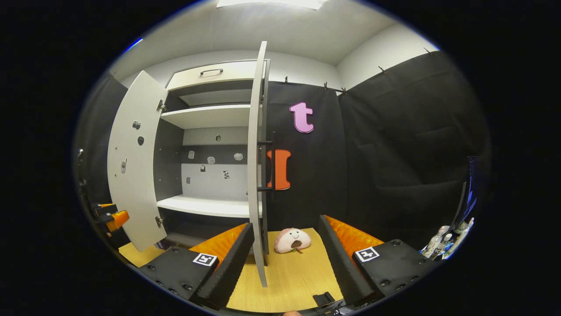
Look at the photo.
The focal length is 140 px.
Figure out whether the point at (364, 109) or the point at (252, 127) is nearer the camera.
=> The point at (252, 127)
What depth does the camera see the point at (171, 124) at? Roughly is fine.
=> Approx. 0.54 meters
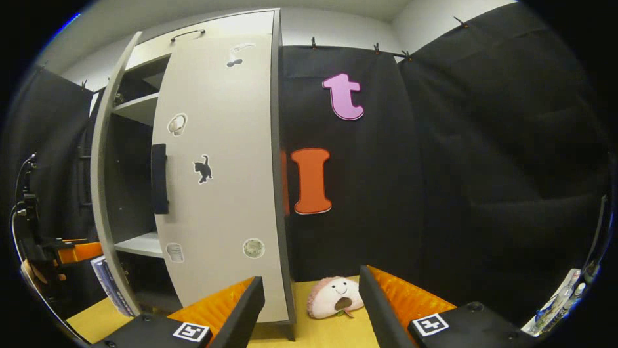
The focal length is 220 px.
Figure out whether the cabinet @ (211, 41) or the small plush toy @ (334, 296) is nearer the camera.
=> The cabinet
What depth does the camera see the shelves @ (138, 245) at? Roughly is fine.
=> Approx. 0.40 meters
